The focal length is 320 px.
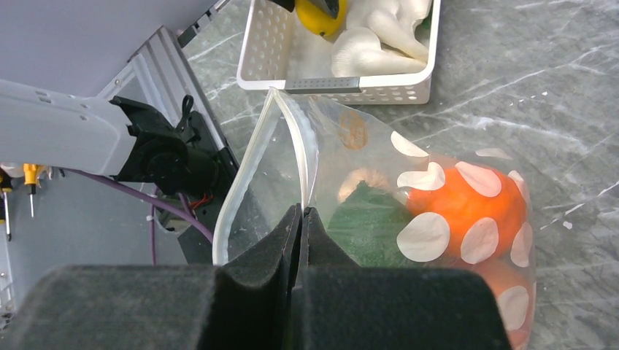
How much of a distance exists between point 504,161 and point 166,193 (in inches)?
14.36

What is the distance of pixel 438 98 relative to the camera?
348mm

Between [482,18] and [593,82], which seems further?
[482,18]

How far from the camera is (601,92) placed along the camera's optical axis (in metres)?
0.29

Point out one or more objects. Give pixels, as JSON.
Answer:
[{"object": "whitish zipper", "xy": [241, 176]}, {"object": "dotted zip-top bag", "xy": [438, 168]}]

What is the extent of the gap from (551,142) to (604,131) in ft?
0.13

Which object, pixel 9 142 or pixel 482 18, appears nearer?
pixel 9 142

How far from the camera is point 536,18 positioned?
1.066 ft

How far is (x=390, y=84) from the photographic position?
0.927 feet

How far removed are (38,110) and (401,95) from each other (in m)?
0.31

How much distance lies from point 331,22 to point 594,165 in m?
0.31

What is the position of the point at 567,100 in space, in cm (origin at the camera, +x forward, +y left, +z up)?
(30.0, -24.2, 7.0)

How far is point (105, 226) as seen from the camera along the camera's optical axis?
20.12 inches

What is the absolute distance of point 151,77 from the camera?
1.766ft

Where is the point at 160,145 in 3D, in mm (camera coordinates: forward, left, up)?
(324, 158, 29)

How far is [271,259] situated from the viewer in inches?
3.29

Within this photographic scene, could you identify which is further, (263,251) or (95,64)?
(95,64)

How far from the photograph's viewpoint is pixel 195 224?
416 mm
